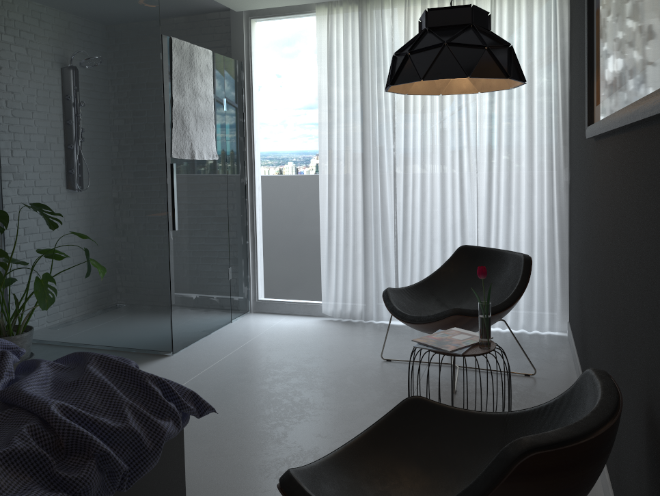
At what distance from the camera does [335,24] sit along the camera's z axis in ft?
15.0

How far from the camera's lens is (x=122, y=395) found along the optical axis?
1.84m

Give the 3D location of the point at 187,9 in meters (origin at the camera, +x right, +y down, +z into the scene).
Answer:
(-1.18, -1.98, 4.87)

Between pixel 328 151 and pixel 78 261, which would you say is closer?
pixel 78 261

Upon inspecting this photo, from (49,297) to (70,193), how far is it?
0.93 m

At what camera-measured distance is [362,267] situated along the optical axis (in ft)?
15.7

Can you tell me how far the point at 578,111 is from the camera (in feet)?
11.3

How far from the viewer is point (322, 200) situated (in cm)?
479

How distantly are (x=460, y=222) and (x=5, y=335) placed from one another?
3101 millimetres

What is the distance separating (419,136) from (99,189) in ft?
7.66

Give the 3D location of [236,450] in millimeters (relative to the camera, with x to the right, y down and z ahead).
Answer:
(-413, 885, 2728)

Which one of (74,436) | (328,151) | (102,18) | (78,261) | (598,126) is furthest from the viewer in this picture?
(328,151)

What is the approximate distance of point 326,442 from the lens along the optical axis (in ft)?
9.15

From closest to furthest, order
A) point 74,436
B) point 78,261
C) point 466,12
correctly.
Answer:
point 74,436 < point 466,12 < point 78,261

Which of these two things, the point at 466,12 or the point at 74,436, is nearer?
the point at 74,436

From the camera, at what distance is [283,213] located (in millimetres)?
5038

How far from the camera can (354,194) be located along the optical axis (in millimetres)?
4685

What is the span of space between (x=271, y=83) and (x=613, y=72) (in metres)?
3.36

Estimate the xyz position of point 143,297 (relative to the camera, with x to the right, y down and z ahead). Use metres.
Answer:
(-1.25, 0.33, 4.08)

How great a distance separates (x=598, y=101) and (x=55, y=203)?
3.52 m

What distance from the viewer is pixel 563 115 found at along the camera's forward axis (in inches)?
164

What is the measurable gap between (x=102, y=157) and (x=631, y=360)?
11.3 feet

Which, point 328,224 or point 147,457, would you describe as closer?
point 147,457
